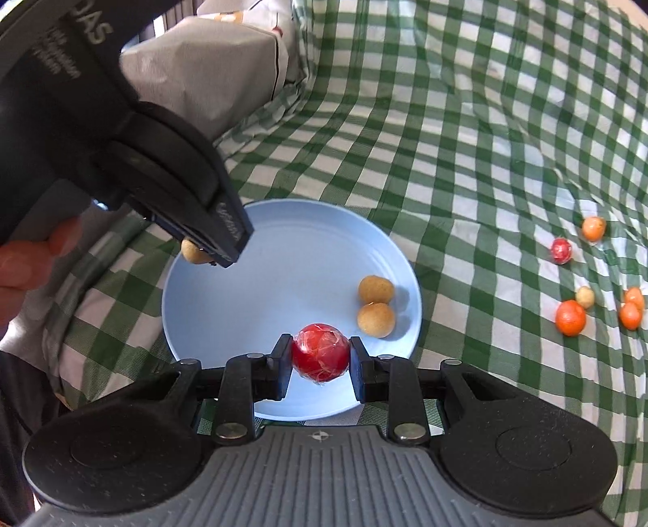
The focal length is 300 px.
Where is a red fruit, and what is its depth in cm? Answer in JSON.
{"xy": [320, 350], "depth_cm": 12.0}
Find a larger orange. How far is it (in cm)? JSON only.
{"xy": [570, 313], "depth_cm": 21.7}
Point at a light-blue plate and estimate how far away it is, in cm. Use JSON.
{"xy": [307, 257], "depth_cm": 25.5}
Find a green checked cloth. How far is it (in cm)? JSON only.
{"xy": [473, 127], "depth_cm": 39.8}
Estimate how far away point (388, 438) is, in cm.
5.7
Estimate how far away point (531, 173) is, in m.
0.366
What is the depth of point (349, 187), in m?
0.332
